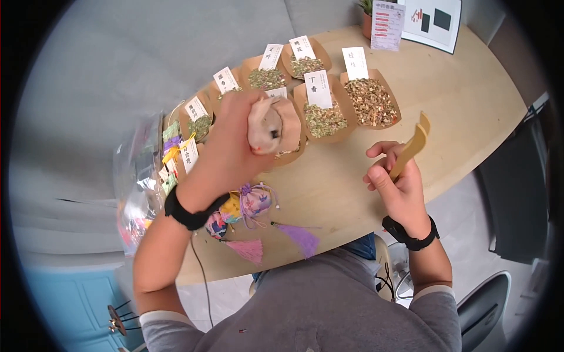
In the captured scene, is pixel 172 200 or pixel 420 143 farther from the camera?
pixel 172 200

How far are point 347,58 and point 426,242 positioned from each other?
43.2cm

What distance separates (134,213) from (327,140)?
0.59 meters

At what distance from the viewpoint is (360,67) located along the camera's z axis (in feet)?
1.17

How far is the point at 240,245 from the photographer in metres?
0.39

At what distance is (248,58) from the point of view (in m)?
0.46

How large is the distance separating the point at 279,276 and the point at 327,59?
56.9cm

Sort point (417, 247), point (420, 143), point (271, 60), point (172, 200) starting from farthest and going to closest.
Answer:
1. point (271, 60)
2. point (417, 247)
3. point (172, 200)
4. point (420, 143)

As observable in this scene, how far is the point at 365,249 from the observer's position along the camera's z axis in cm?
46.0

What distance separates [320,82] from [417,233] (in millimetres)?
378

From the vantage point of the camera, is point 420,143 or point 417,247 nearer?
point 420,143

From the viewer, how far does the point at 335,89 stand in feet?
1.24

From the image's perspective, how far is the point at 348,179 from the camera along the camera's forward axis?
361mm

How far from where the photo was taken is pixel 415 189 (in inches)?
7.46

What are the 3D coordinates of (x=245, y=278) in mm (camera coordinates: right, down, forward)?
(-277, 666, 1085)

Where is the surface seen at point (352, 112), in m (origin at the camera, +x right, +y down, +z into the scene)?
(0.148, -0.153, 0.361)

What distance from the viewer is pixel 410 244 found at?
9.02 inches

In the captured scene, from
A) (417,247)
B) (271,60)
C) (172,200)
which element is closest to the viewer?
(172,200)

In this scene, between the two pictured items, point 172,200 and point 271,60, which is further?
point 271,60

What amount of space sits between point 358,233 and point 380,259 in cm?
27.2

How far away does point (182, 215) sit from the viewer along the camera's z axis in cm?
18.6

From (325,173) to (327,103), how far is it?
0.551 ft

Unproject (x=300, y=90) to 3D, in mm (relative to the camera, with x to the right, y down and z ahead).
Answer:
(38, -223, 400)
